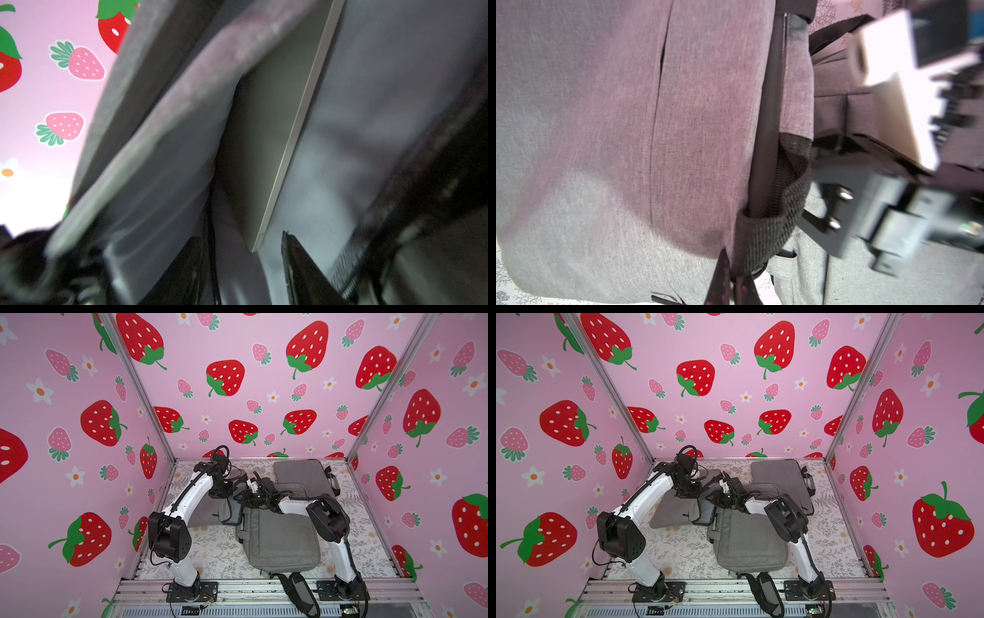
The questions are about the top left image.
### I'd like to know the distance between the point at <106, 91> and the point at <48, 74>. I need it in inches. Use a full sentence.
The distance of the point at <106, 91> from the point at <48, 74> is about 21 inches.

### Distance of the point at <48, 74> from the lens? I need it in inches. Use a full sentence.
From the viewpoint of this photo, the point at <48, 74> is 15 inches away.

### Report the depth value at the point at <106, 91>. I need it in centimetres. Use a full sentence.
From the lens, the point at <106, 91> is about 5 centimetres away.

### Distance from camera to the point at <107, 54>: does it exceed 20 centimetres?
yes

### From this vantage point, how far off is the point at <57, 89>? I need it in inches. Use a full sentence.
The point at <57, 89> sits 15 inches from the camera.

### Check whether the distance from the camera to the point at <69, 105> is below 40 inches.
yes

